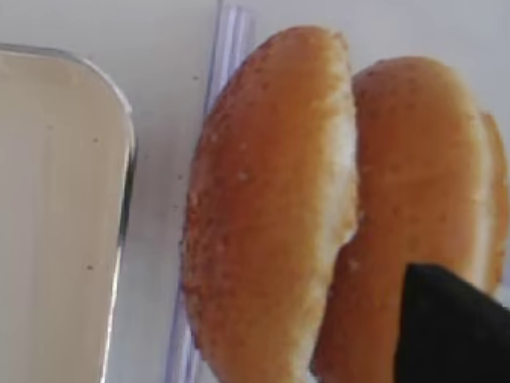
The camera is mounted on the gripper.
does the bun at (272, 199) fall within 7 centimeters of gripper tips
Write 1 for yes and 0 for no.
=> 1
